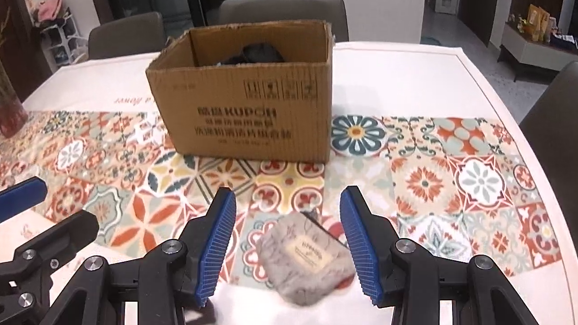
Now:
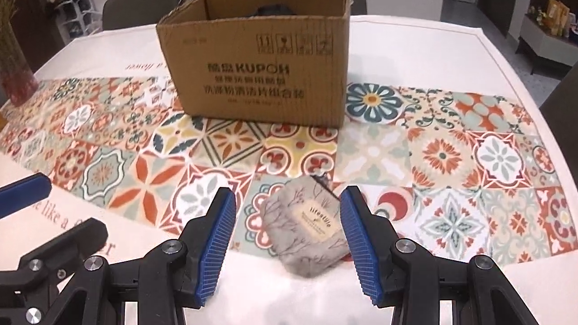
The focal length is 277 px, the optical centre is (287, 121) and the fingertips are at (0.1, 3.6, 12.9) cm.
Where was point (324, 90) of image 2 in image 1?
[310, 131]
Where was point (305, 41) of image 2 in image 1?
[290, 86]
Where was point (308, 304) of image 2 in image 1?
out of view
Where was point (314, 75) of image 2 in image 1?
[300, 117]
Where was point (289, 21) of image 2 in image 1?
[274, 68]
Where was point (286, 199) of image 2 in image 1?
[280, 235]
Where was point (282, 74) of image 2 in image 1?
[270, 117]
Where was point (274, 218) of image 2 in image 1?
[270, 255]
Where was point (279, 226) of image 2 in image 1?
[274, 261]
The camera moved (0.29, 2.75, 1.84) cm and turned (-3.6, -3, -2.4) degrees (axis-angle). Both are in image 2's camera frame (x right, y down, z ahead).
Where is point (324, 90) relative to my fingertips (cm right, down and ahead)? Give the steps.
Match in image 1: (310, 131)
Lens distortion: small
Corrected for the turn = (310, 131) rotated by (3.6, 3, 2.4) degrees = (325, 115)
Parallax in y = 115 − 90 = 25 px
Pixels from centre = 115 − 121 = -6 px
Depth = (focal length × move down − pixels from centre × move ahead) ÷ parallax = (277 × 2.75 − (-6) × 1.84) ÷ 25 = (761.75 − (-11.04)) ÷ 25 = 772.79 ÷ 25 = 30.9 cm
Right of the camera = (x − centre x) × depth ÷ focal length = (324 − 287) × 30.9 ÷ 277 = 4.1 cm
Down from the camera = (y − centre y) × depth ÷ focal length = (90 − 121) × 30.9 ÷ 277 = -3.5 cm
From the fingertips = (right, down, depth) − fingertips = (4.1, -3.5, 30.9) − (0.1, 3.6, 12.9) = (4.0, -7.1, 18.0) cm
Would closing now pinch that exact spot? no
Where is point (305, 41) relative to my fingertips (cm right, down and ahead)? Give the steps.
Match in image 1: (290, 86)
Lens distortion: too large to triangulate
Depth by eye ≈ 27.7 cm
Right of the camera ≈ 1.8 cm
Down from the camera ≈ -8.3 cm
From the fingertips = (right, down, depth) − fingertips = (1.8, -8.3, 27.7) − (0.1, 3.6, 12.9) = (1.7, -11.9, 14.8) cm
Would closing now pinch that exact spot? no
